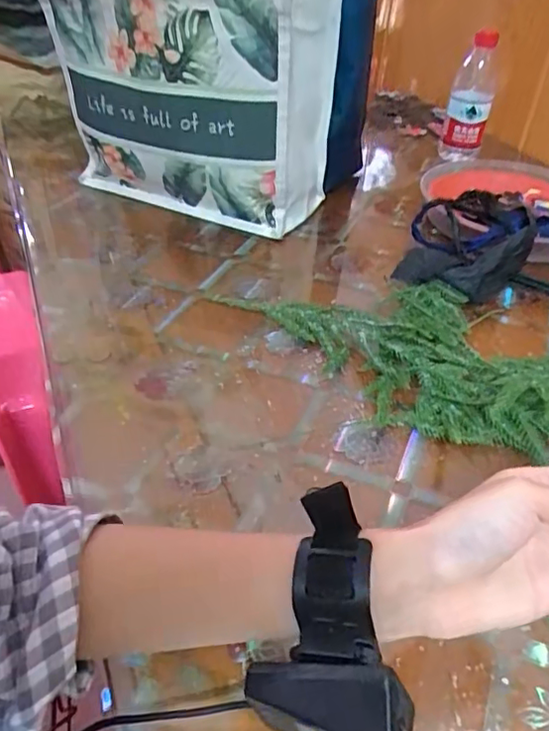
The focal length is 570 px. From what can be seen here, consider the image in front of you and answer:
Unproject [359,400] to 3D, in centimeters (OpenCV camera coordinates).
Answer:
(6.8, 2.8, 45.9)

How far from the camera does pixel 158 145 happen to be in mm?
625

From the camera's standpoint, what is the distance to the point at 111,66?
0.60 metres

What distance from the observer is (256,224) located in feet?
2.19

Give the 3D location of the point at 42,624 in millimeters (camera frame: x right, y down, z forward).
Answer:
(-103, 114, 253)

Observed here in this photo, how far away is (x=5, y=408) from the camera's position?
0.75 meters

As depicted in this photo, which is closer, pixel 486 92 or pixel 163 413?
pixel 163 413

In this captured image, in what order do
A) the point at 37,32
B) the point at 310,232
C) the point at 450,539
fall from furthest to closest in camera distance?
the point at 37,32 > the point at 310,232 > the point at 450,539

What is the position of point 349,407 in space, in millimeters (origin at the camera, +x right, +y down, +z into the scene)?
(59, 33, 455)

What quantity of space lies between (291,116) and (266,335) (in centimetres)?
25.3

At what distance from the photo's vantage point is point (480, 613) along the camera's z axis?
253mm

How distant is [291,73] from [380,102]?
559 mm

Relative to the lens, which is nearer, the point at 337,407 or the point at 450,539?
the point at 450,539

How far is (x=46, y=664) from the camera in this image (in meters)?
0.25

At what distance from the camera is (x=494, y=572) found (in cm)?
26.3

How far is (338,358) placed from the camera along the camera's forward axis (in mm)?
498

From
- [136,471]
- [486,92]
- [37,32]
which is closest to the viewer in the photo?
[136,471]

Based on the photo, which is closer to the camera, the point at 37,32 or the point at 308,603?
the point at 308,603

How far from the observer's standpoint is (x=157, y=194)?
70.6 centimetres

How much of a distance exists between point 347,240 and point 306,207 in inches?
2.92

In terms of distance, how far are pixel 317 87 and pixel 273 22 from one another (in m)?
0.11

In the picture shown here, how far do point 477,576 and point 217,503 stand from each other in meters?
0.18

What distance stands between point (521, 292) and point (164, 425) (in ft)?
1.32
